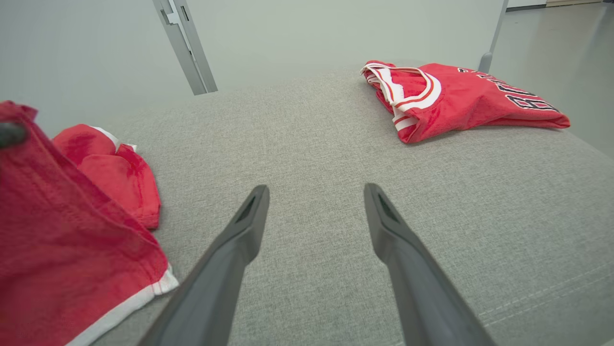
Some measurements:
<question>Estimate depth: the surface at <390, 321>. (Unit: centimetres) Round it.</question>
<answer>I'd estimate 15 centimetres.</answer>
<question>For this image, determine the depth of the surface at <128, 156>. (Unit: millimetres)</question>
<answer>It's roughly 254 millimetres from the lens.</answer>
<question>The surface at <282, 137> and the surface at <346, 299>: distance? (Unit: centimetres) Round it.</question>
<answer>Looks like 19 centimetres.</answer>
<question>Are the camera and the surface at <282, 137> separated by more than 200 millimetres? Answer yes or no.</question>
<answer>yes</answer>
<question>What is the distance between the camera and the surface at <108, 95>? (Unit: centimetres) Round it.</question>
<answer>The surface at <108, 95> sits about 71 centimetres away.</answer>
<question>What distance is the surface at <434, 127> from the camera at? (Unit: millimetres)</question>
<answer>Estimated at 245 millimetres.</answer>
